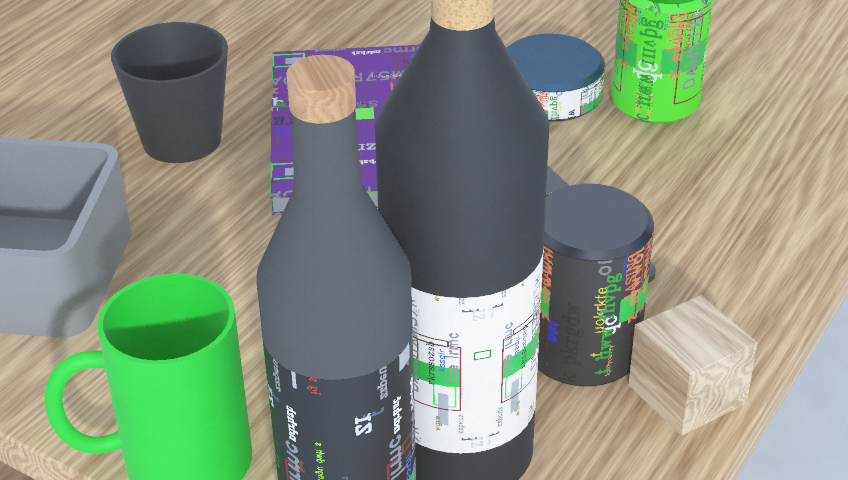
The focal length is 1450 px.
Which is closer to the camera if you compare the can @ (x=561, y=73) and the bottle @ (x=468, y=241)?
Options: the can | the bottle
the bottle
please estimate depth for the cup @ (x=175, y=105)
Options: 1063 millimetres | 623 millimetres | 365 millimetres
1063 millimetres
Find the distance between point (x=549, y=411) and the camera.
Options: 1435 millimetres | 894 millimetres
894 millimetres
Can you tell how far the block @ (x=691, y=364) is from the camera?
Options: 440 millimetres | 850 millimetres
850 millimetres
